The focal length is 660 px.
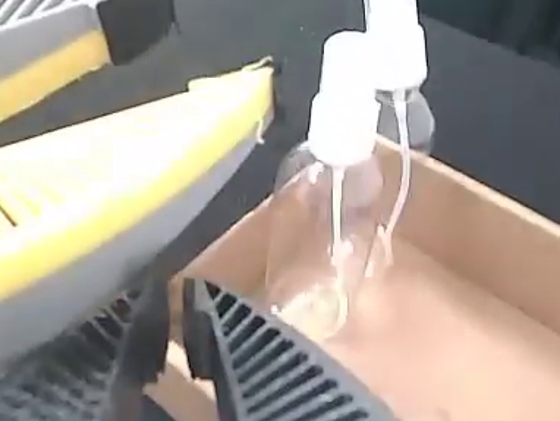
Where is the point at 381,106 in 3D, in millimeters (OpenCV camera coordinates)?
(40, -42, 266)

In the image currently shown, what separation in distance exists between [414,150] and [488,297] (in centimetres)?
8.3

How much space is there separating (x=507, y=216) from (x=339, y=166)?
0.096 meters

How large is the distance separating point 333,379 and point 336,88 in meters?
0.141

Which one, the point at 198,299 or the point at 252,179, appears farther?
the point at 252,179

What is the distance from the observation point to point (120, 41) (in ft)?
0.441

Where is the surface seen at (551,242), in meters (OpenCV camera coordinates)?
(0.112, 0.013, 0.289)

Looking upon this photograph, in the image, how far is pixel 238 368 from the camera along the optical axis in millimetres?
102

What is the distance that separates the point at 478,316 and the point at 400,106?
0.110 m

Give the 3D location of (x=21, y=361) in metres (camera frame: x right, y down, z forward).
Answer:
(-0.039, 0.023, 0.097)

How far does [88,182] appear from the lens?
0.305ft

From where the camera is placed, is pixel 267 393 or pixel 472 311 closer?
pixel 267 393

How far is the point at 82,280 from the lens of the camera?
93 mm

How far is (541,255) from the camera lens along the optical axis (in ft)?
0.972

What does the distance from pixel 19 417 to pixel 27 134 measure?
1.022 ft

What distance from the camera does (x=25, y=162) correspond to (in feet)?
0.317

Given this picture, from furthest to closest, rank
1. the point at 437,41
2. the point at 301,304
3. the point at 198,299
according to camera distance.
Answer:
1. the point at 437,41
2. the point at 301,304
3. the point at 198,299

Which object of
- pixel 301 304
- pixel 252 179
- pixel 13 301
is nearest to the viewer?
pixel 13 301

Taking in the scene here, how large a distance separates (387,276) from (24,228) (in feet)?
0.836

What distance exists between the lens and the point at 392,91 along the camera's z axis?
0.259m

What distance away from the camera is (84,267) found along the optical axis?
0.091 m

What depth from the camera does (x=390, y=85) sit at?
0.255m

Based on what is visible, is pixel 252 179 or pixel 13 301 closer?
pixel 13 301
